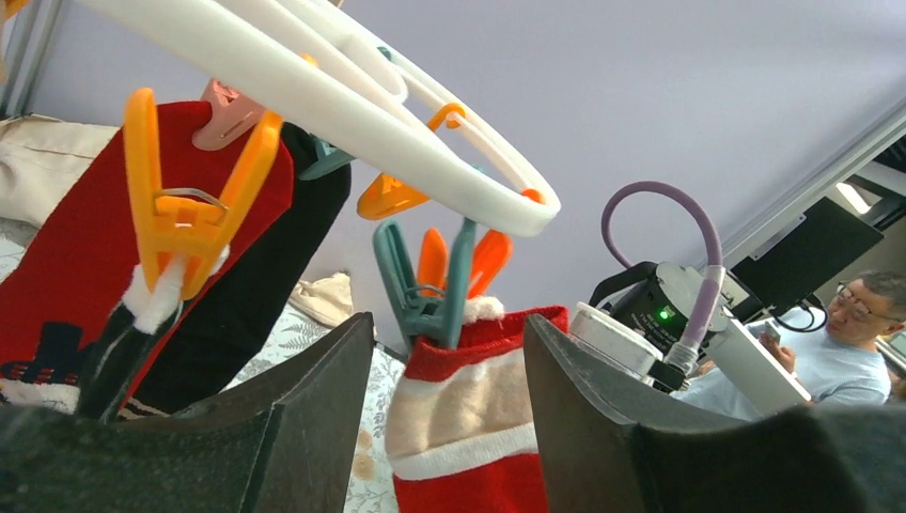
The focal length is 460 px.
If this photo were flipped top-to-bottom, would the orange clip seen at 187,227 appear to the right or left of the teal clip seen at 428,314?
Left.

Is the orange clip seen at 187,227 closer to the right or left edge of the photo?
Left.

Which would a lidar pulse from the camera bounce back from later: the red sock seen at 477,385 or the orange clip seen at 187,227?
The red sock.

